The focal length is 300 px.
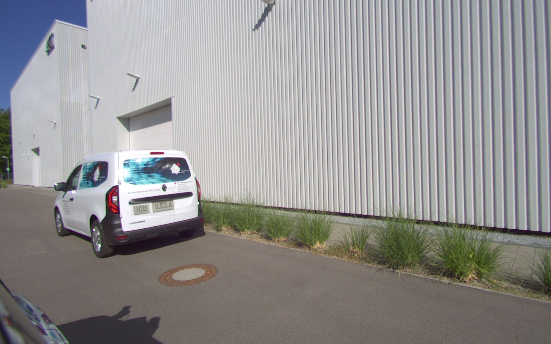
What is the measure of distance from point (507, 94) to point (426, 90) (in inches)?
50.5

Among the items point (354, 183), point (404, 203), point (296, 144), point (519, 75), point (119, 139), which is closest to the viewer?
point (519, 75)

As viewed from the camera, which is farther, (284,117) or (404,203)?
(284,117)

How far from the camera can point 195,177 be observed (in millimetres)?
5750

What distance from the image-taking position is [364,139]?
680 cm

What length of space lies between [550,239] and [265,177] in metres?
6.39

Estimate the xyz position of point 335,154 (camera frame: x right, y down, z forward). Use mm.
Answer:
(1464, -406, 7337)

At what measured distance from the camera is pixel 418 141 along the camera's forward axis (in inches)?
237

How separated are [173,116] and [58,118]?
2028 centimetres

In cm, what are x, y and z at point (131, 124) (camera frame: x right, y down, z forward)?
(-835, -267, 1734)

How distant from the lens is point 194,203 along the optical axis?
18.6ft

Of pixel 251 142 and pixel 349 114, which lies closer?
pixel 349 114

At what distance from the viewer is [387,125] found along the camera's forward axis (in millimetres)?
6430

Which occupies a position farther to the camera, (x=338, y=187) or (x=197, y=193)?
(x=338, y=187)

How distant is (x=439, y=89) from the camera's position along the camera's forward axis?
19.0 feet

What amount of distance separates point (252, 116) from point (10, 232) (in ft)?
23.7

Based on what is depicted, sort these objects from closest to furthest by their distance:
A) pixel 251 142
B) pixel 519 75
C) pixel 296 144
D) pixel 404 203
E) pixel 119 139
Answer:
pixel 519 75, pixel 404 203, pixel 296 144, pixel 251 142, pixel 119 139

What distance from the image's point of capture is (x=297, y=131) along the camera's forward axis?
8128 mm

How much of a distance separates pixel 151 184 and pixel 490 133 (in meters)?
5.97

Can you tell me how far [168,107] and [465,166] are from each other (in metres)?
12.7

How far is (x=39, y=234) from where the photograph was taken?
744cm

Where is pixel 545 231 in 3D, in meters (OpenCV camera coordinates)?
(4.31, 0.92, 4.79)

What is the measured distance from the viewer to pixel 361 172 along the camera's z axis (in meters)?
6.91
